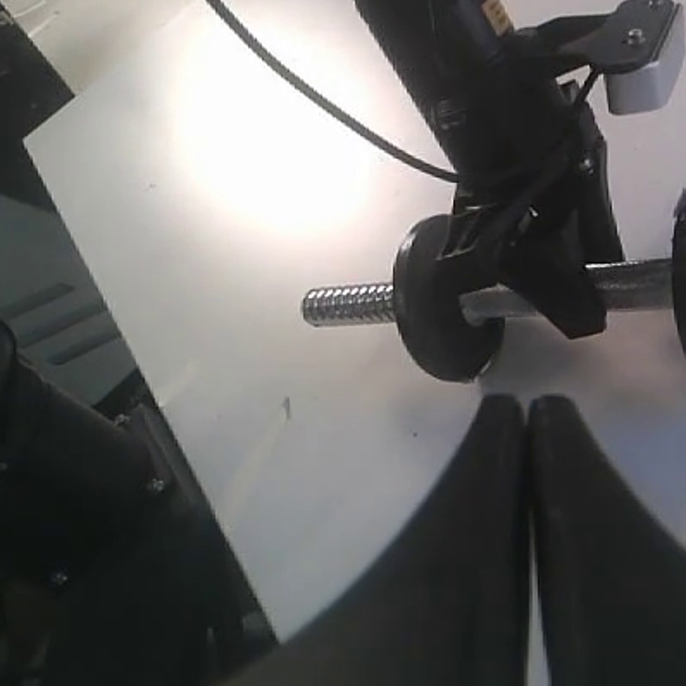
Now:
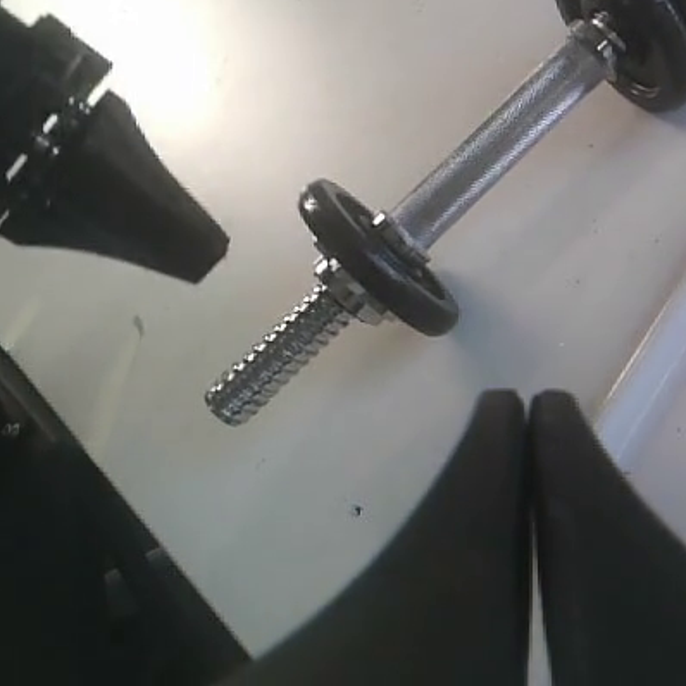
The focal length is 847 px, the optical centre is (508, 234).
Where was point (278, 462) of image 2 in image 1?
hidden
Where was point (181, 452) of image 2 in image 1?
[307, 541]
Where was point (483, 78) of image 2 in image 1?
[648, 234]
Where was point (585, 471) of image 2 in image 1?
on the gripper
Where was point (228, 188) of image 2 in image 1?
hidden
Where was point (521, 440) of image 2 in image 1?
on the gripper
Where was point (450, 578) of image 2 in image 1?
on the gripper
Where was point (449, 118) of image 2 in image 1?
hidden
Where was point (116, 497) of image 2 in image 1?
[238, 572]
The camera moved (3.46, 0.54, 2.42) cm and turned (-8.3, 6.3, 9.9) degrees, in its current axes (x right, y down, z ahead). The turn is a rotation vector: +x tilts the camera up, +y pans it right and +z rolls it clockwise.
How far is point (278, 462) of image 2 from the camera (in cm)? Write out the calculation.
Match in image 1: hidden, so can't triangulate
Depth ≈ 41.9 cm
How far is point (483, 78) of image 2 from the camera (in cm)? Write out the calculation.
Match in image 1: (648, 234)
Lens distortion: small
Corrected for the turn = (648, 234) rotated by (8.3, -6.3, -9.9) degrees = (542, 95)
Parallax in x = 542 − 483 = 59 px
Pixels from centre = 542 − 508 = 34 px
Depth = (focal length × move right − pixels from centre × move ahead) / parallax = (847 × 3.46 − 34 × 2.42) / 59 = (2930.62 − 82.28) / 59 = 2848.34 / 59 = 48.3 cm
